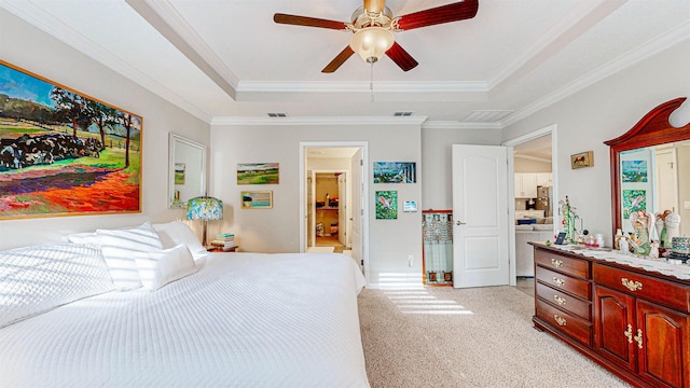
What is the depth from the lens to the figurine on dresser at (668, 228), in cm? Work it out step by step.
Edge pixels: (666, 209), (667, 247)
Physical size across the view ≈ 26.8 cm
Size in pixels = √((667 - 666)² + (247 - 209)²) = 38 px
Focal length ≈ 270 px
Distance = focal length · physical size / size in pixels = 270 · 26.8 / 38 = 190.4 cm
